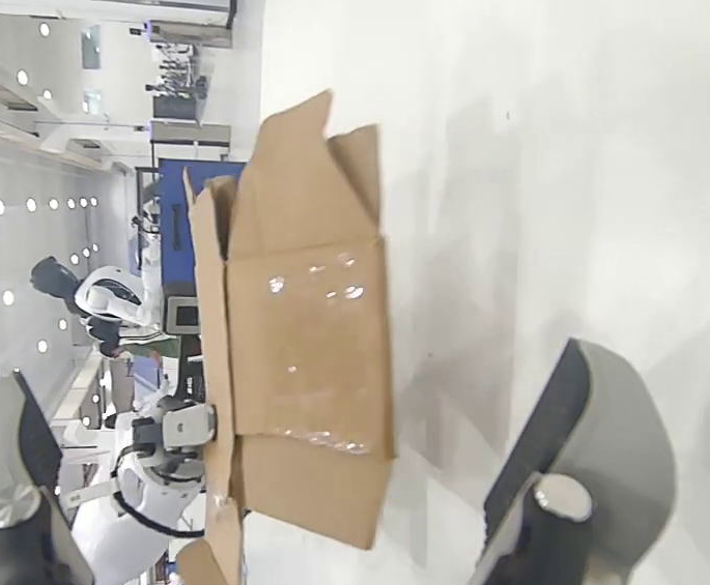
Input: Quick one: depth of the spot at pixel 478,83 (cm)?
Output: It's 22.7 centimetres away.
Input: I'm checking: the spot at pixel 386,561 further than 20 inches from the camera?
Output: no
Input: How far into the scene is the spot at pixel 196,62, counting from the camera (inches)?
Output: Roughly 235.6 inches from the viewpoint.
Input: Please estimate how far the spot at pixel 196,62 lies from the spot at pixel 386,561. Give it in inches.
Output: roughly 262.0 inches
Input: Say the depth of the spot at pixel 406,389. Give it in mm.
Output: Maybe 268 millimetres.
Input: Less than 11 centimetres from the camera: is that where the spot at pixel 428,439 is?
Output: no
